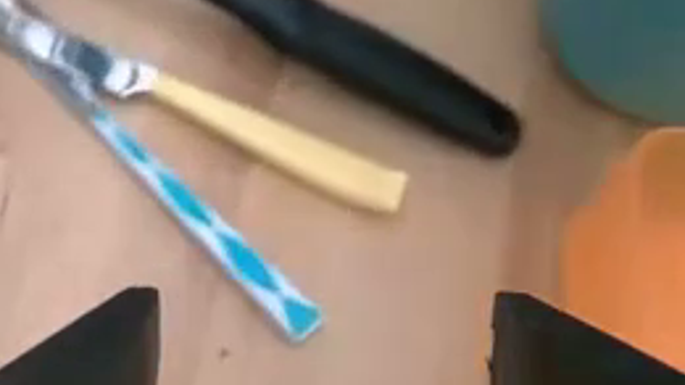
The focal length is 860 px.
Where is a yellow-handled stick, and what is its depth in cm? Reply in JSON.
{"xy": [262, 141], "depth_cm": 34.4}
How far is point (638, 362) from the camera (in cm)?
8.4
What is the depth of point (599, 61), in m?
0.353
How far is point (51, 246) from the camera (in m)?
0.325
